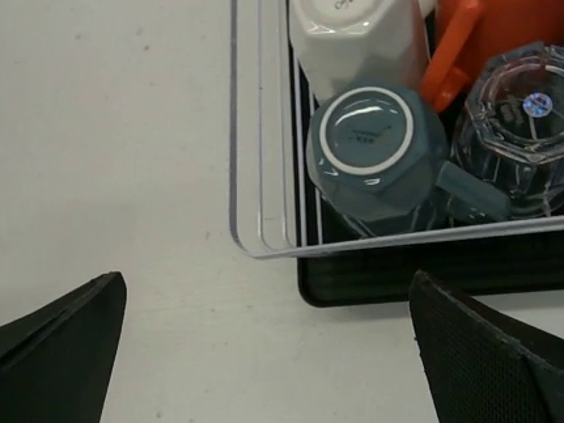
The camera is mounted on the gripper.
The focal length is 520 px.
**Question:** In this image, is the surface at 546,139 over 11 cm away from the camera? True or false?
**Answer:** True

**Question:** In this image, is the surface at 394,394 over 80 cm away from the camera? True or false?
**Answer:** False

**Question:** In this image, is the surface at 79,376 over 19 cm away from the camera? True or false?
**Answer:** False

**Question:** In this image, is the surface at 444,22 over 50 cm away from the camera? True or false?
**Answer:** False

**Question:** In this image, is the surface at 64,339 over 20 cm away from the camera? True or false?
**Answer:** False

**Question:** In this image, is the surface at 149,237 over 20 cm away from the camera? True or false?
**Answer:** True

